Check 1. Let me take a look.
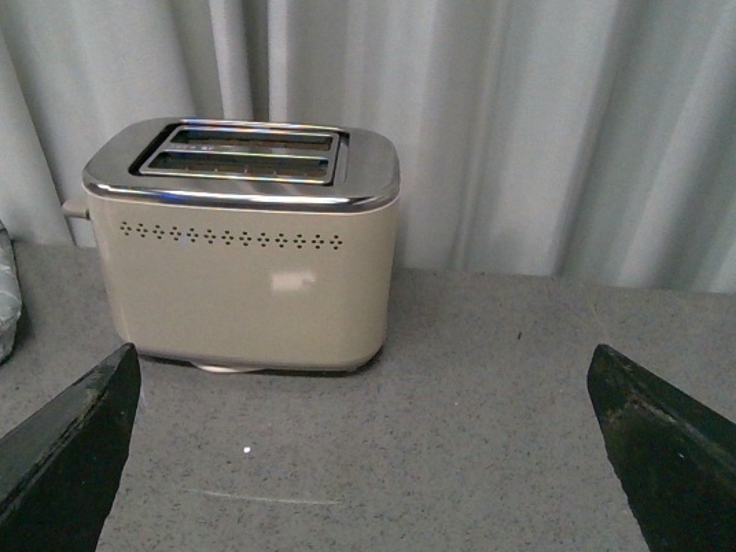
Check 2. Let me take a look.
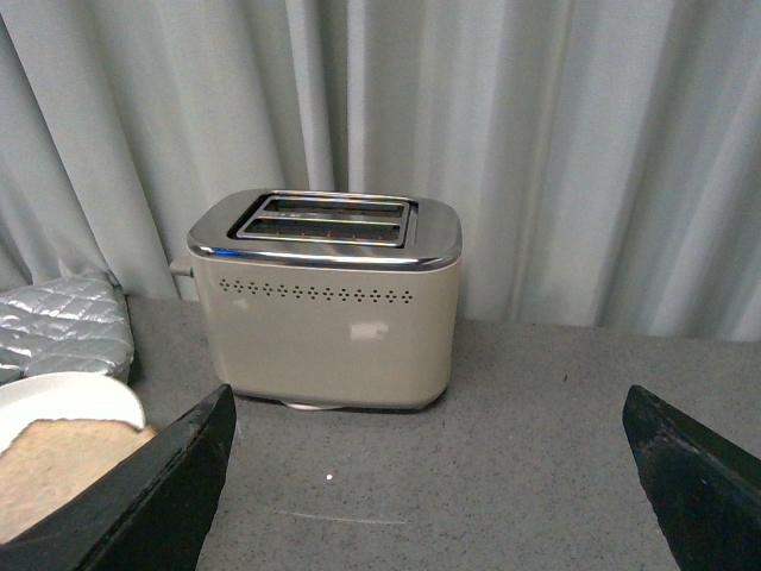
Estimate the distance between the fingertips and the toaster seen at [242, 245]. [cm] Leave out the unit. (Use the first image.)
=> 31.2
